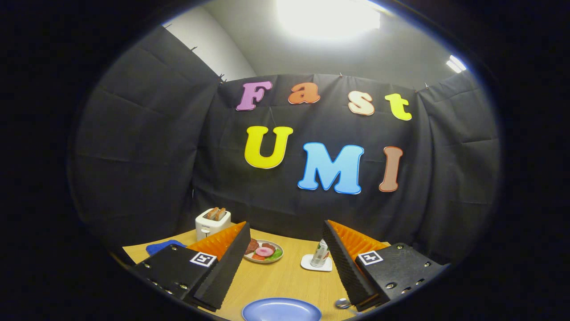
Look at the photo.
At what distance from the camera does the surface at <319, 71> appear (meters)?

I'd estimate 1.835 m.

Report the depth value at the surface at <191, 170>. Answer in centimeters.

It's about 97.9 cm away.

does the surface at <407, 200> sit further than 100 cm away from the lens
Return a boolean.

False

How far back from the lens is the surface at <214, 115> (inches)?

Roughly 41.4 in from the viewpoint.

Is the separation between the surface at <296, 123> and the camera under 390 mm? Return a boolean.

False

